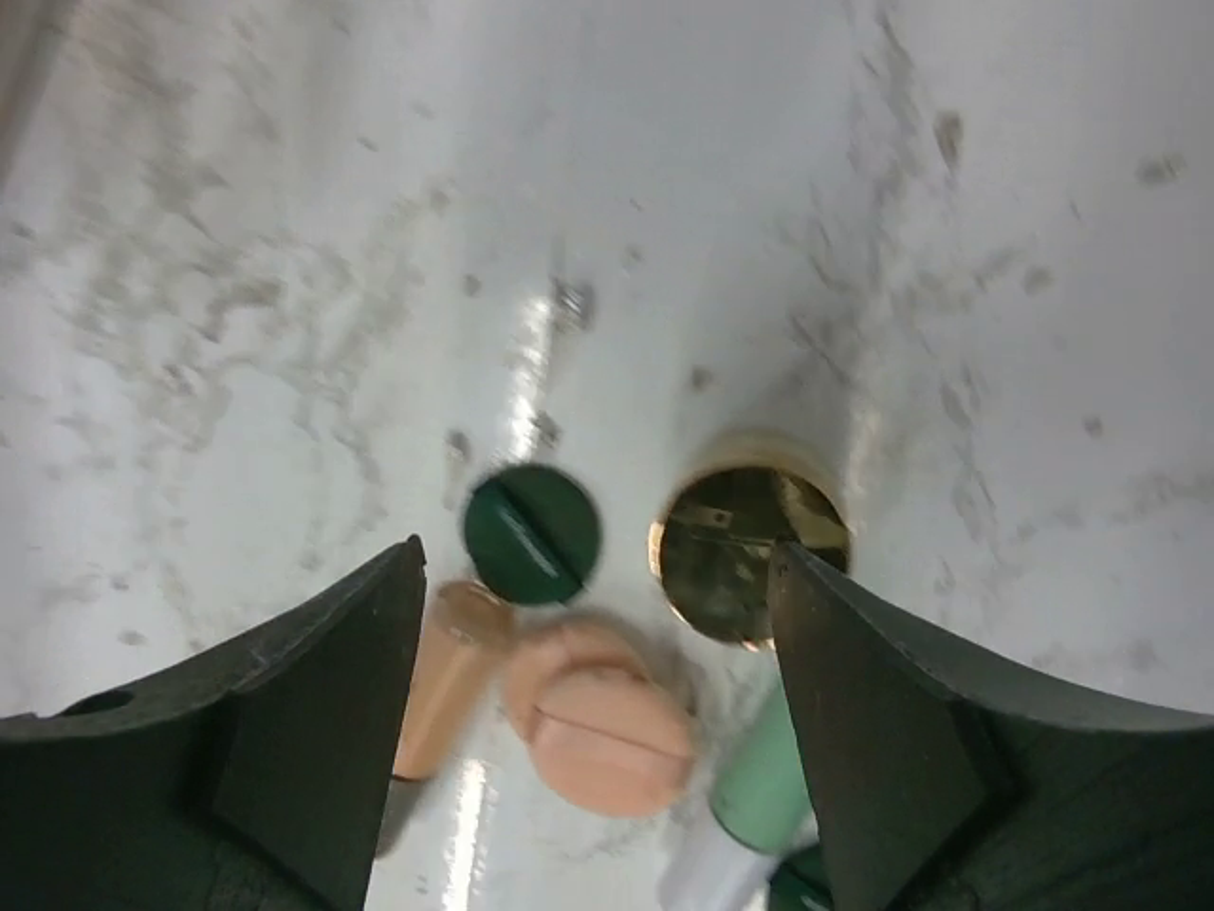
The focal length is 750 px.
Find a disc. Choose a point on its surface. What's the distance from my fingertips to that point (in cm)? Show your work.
Where the fingertips would meet: at (593, 561), depth ≈ 14.9 cm
Disc: at (535, 532), depth ≈ 26.0 cm
Ahead = object depth - fingertip depth = 26.0 - 14.9 = 11.1 cm
Right of the fingertips ≈ -2.2 cm
Down from the fingertips ≈ 0.5 cm
Total distance = √(ahead² + right² + down²) = √(11.1² + (-2.2)² + 0.5²) = 11.3 cm
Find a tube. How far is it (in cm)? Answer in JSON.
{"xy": [771, 780], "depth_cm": 24.3}
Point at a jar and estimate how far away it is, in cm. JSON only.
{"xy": [748, 555], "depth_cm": 20.6}
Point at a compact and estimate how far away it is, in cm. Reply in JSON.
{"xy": [600, 714], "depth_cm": 25.2}
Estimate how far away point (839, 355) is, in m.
0.234
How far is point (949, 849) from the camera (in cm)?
7.3
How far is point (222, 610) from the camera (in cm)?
30.9
